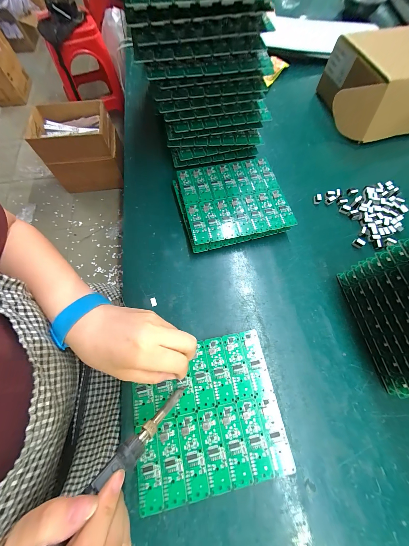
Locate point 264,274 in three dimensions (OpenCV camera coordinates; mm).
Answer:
(85, 2, 288)

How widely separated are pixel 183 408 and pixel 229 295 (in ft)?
0.464

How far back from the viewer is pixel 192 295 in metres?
0.273

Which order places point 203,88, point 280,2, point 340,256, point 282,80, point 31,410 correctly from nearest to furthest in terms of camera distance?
point 31,410 < point 203,88 < point 340,256 < point 282,80 < point 280,2

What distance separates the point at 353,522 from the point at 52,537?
257mm

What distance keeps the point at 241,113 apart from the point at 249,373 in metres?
0.362

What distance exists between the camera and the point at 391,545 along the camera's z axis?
0.187 m

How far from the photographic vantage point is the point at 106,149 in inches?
39.59

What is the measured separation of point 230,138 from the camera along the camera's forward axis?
33.7cm

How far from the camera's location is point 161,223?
0.311 metres

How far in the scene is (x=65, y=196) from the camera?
118.0 centimetres

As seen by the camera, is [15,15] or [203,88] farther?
[15,15]

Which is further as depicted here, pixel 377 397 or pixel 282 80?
pixel 282 80

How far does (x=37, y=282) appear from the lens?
0.228 metres

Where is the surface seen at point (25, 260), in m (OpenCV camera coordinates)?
(-0.214, -0.015, 0.243)

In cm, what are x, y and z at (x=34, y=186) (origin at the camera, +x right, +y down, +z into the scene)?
(-99.8, -50.9, 119.2)

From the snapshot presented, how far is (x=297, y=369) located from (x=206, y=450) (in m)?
0.131

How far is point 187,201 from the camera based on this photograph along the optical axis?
302 millimetres

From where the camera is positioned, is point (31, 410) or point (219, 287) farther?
point (219, 287)

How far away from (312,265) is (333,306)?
0.062 m

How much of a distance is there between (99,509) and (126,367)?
3.31 inches

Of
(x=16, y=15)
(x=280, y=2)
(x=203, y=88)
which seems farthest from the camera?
(x=16, y=15)

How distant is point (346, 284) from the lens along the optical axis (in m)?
0.280
